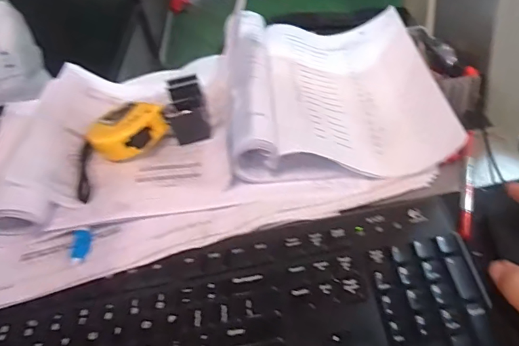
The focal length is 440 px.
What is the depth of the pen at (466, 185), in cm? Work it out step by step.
Edges: (470, 131), (464, 240)
Actual span across the line of sight ≈ 10.5 cm
Apparent span = sqrt((470 - 464)^2 + (240 - 131)^2) = 109 px
Depth = focal length * actual span / apparent span = 440 * 10.5 / 109 = 42.4 cm
